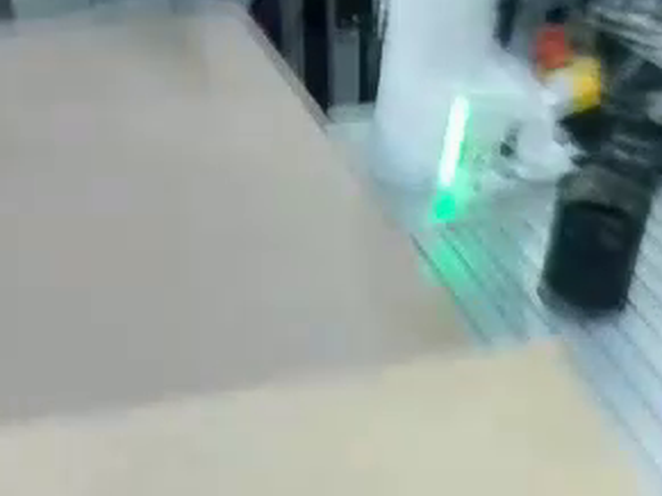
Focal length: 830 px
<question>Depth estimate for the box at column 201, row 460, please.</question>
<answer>0.236 m</answer>
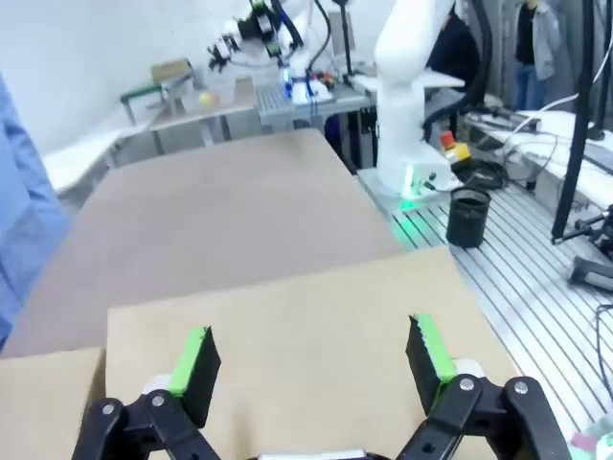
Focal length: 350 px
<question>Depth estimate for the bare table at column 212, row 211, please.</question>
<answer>0.571 m</answer>
